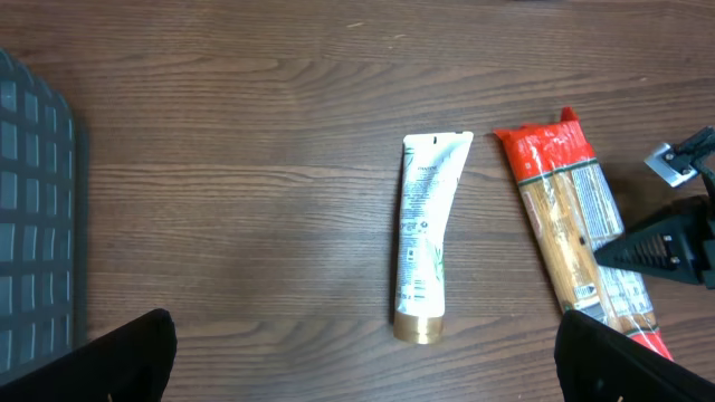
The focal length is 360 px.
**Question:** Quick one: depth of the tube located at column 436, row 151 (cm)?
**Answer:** 37.3 centimeters

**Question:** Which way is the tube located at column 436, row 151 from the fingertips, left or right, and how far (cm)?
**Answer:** 7.8 centimeters to the right

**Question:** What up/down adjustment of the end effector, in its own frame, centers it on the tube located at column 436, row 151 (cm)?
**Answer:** 4.5 centimeters down

